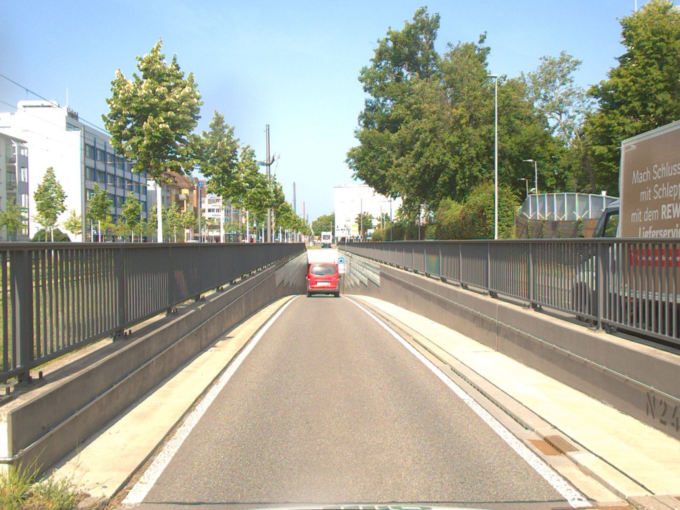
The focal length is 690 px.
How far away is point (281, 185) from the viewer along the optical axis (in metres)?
55.8

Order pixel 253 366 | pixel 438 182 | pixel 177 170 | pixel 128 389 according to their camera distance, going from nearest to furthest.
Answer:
1. pixel 128 389
2. pixel 253 366
3. pixel 177 170
4. pixel 438 182

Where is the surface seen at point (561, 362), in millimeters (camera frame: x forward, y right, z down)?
(8472, 2731, 1269)

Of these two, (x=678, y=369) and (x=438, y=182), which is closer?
(x=678, y=369)

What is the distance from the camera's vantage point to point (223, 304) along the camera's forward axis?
13.8m

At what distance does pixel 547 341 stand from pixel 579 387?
1265 millimetres

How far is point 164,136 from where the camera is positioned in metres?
15.8

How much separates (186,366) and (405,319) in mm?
9035

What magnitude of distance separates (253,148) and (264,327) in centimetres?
2124

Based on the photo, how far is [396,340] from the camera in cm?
1304

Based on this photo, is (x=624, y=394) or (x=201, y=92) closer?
(x=624, y=394)

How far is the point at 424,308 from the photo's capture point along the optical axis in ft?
62.4

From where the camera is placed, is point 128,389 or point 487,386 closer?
point 128,389

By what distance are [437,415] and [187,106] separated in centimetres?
1091

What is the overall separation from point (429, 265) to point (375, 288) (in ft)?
49.9

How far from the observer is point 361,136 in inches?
2853

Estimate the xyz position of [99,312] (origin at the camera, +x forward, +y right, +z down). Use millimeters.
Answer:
(6684, -2345, 533)

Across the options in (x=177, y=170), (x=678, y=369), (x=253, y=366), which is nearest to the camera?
(x=678, y=369)

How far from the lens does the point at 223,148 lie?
25.3m

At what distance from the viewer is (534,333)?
9.38m

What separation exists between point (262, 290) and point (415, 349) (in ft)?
42.1

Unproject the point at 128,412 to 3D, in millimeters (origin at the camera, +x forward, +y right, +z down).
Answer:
(6594, -2024, 1438)

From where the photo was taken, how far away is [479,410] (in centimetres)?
696
